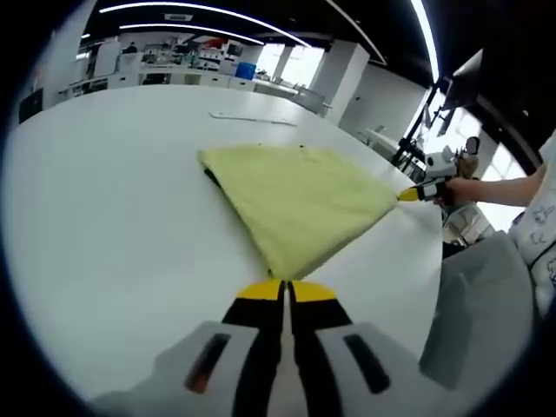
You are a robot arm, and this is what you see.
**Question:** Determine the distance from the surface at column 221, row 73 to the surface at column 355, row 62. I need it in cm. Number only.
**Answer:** 323.8

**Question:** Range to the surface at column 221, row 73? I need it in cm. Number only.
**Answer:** 215.2

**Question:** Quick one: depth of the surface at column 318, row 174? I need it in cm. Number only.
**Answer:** 31.4

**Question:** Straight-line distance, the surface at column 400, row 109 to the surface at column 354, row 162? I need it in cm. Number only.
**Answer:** 488.2

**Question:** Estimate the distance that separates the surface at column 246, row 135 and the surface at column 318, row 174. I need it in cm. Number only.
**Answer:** 17.1

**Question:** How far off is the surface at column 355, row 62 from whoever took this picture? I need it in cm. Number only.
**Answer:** 320.6

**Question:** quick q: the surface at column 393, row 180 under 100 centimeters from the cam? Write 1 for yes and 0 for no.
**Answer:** 1

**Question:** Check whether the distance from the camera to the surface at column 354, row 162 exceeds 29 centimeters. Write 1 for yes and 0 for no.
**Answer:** 1

